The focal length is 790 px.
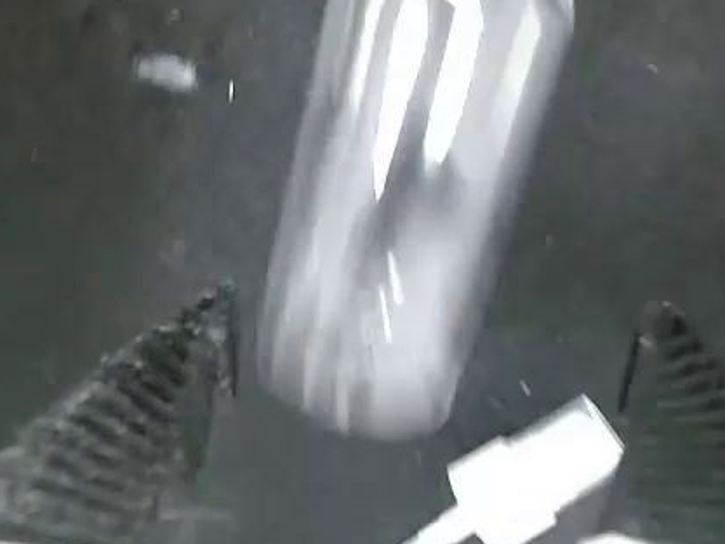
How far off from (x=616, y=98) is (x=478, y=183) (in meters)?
0.036

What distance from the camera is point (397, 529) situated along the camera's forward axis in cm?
22.9

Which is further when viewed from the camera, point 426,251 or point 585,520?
point 585,520

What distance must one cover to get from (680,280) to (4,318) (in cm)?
17.1

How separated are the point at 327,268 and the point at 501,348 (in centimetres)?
5.0

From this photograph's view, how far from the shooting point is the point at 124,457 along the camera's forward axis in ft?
0.308

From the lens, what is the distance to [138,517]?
0.287ft

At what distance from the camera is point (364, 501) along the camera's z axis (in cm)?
22.6

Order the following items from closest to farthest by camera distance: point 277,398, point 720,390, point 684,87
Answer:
point 720,390 < point 684,87 < point 277,398

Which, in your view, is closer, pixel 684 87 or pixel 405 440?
pixel 684 87

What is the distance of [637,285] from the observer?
0.198 meters

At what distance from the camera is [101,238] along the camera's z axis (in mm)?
193

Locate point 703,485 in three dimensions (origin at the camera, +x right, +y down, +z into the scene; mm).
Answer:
(37, 23, 91)

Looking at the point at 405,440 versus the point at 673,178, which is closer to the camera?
the point at 673,178

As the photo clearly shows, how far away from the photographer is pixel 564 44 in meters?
0.174

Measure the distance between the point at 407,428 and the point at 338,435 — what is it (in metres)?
0.019

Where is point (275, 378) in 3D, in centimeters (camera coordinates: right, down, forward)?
(-2.3, 2.8, 21.0)

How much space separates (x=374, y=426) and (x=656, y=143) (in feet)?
0.330

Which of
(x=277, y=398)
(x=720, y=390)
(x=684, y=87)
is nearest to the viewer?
(x=720, y=390)

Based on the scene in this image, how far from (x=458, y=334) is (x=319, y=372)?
3.7 centimetres

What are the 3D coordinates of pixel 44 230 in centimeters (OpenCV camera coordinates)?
(-7.9, -1.0, 19.2)

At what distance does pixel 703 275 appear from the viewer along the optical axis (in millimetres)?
197

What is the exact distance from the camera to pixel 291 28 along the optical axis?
0.563ft
